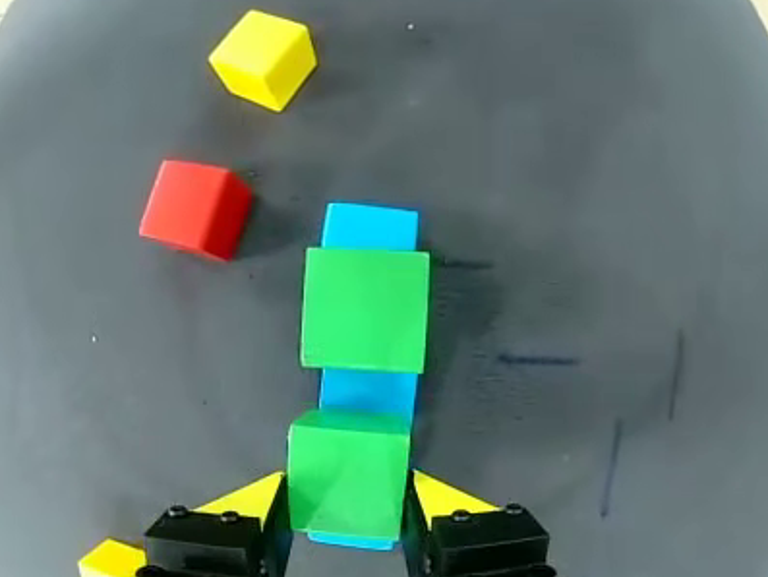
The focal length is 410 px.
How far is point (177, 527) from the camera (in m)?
0.07
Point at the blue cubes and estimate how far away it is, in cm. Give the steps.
Location: (370, 225)
Opposite edges: (324, 226), (418, 226)
Span in pixels = 418 − 324 = 94 px
Real span ≈ 3.0 cm
Distance = focal length × real span / span in pixels = 410 × 3.0 / 94 = 13.1 cm
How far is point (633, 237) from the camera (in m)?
0.15
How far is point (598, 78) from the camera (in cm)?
14.8
